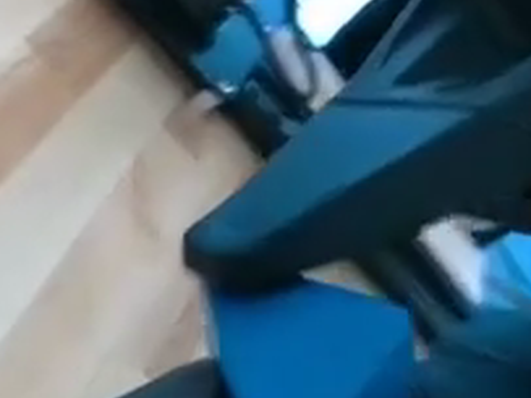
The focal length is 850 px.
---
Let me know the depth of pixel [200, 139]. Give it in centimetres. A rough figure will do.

Roughly 53 centimeters.

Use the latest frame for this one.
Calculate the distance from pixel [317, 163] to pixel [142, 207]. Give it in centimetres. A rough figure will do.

Roughly 35 centimeters.

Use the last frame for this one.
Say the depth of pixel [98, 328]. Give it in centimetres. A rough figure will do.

Roughly 39 centimeters.

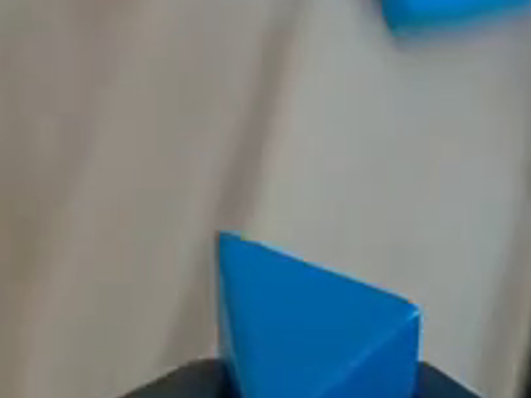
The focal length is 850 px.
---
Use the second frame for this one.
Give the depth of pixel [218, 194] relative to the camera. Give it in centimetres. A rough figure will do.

Roughly 28 centimeters.

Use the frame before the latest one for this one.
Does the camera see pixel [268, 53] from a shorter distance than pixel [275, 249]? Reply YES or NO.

NO.

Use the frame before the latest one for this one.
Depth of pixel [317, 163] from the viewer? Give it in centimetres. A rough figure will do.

Roughly 11 centimeters.

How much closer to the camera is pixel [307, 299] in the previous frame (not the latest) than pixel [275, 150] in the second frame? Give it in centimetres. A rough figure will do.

19 centimeters.

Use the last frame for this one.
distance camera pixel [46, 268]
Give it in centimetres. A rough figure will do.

Roughly 25 centimeters.

